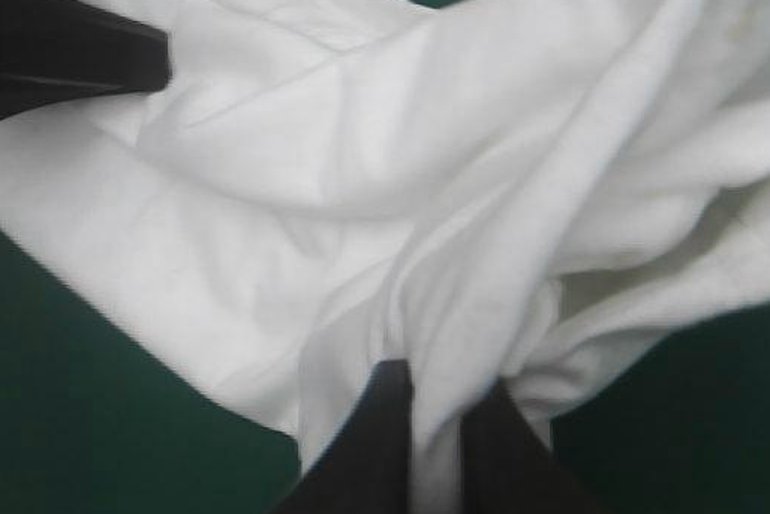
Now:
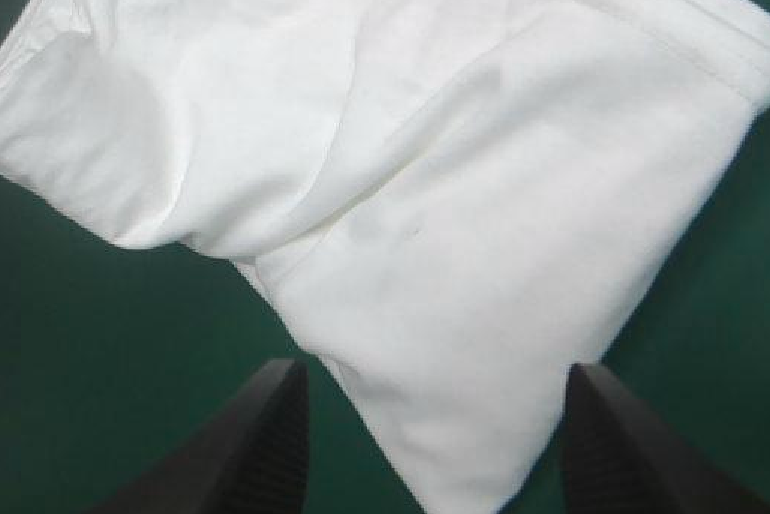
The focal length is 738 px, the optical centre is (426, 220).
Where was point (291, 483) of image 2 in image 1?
on the gripper
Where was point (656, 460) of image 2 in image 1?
on the gripper
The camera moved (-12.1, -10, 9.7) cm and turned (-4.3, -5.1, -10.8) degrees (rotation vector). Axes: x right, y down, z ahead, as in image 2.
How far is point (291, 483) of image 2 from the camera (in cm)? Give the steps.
Match in image 1: it moves with the camera, so can't triangulate
Depth by eye ≈ 11.0 cm
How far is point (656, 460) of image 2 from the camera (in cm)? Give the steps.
Match in image 1: it moves with the camera, so can't triangulate
Depth by eye ≈ 8.8 cm
